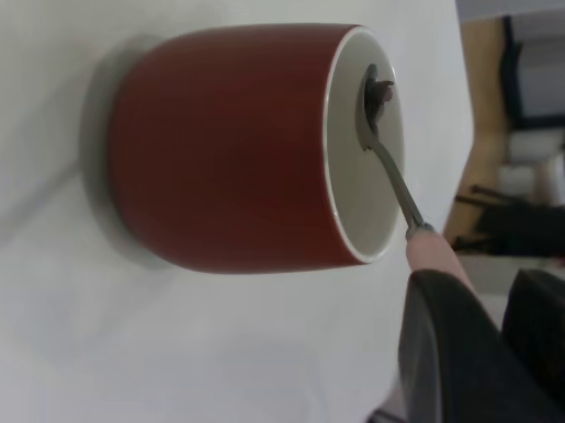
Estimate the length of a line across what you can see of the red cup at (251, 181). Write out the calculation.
Real size ~ 8.7 cm
Endpoints: (248, 26), (254, 271)
Size in pixels = sqrt((254 - 248)**2 + (271 - 26)**2) = 245 px
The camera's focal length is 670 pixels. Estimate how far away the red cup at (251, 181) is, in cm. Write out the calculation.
Distance from the camera = focal length * real size / size in pixels = 670 * 8.7 / 245 = 23.8 cm
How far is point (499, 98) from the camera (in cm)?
416.8
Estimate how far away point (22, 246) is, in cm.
22.2
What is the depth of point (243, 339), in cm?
33.8
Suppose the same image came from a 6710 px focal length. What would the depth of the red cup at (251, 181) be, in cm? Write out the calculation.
Distance from the camera = focal length * real size / size in pixels = 6710 * 8.7 / 245 = 238.3 cm
